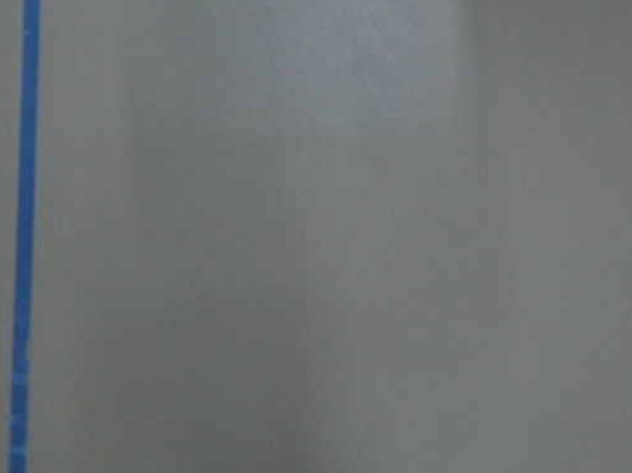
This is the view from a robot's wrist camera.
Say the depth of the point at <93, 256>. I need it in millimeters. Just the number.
324
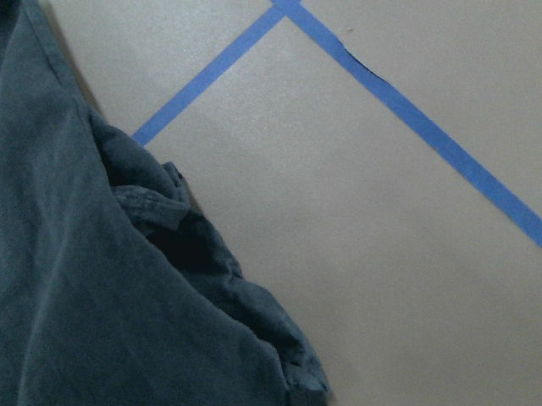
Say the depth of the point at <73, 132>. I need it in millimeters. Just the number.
189
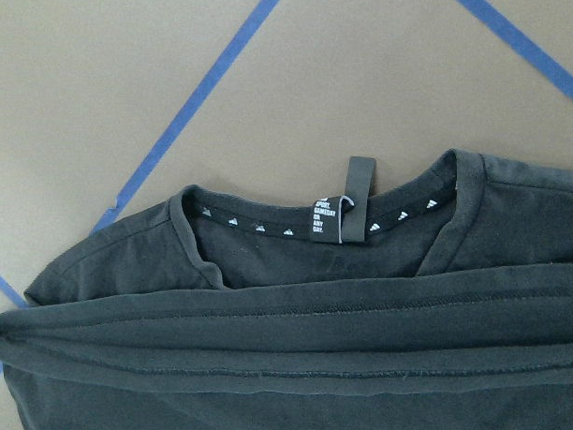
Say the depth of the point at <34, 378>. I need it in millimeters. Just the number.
373
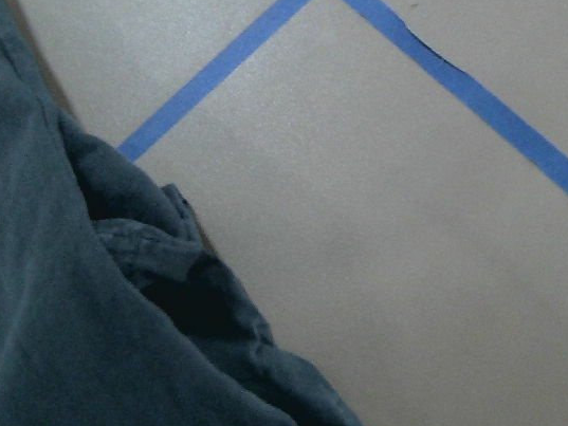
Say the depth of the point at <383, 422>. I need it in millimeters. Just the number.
163
